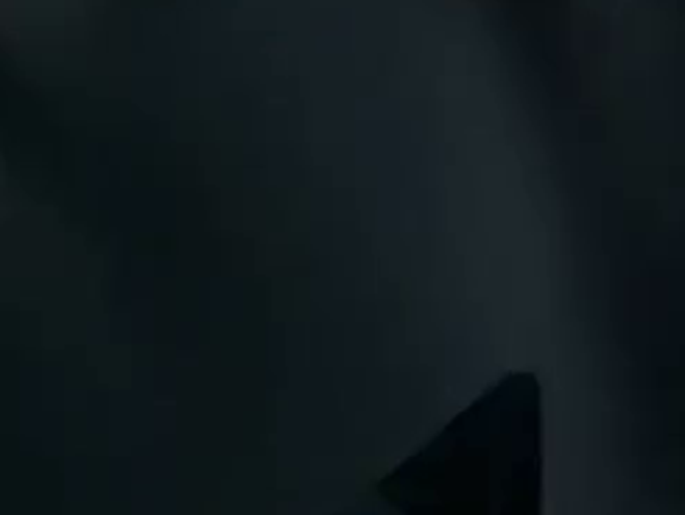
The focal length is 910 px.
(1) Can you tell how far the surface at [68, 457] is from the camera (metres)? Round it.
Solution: 0.33 m
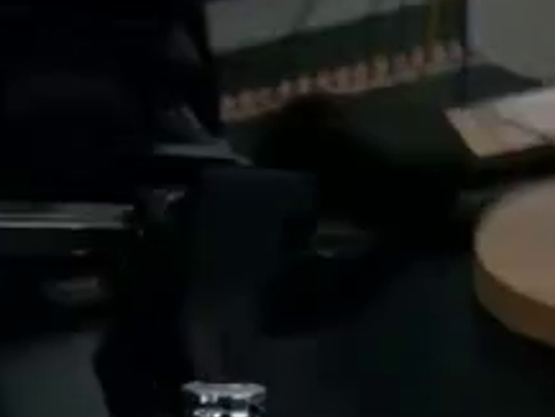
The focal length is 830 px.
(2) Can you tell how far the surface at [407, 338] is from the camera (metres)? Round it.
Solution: 0.55 m
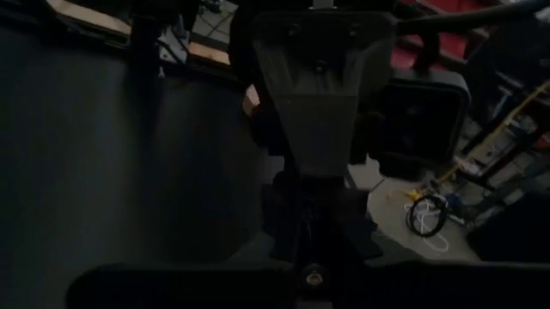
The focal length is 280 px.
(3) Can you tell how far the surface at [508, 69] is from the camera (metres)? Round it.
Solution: 2.73 m
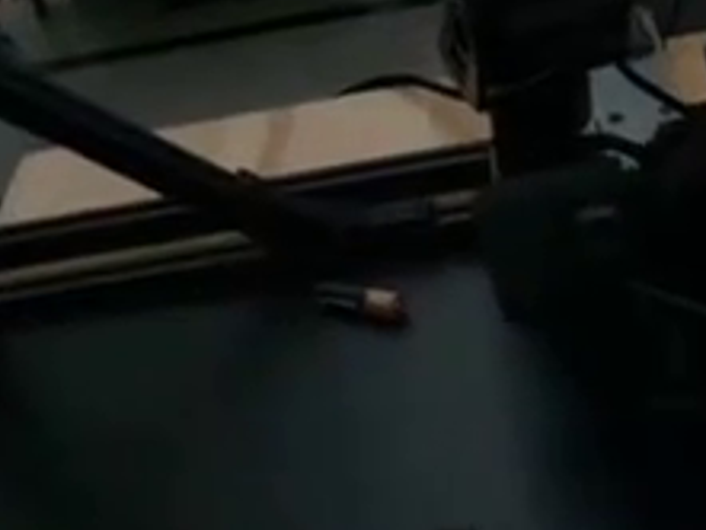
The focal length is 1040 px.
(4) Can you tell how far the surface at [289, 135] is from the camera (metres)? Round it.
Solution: 0.72 m
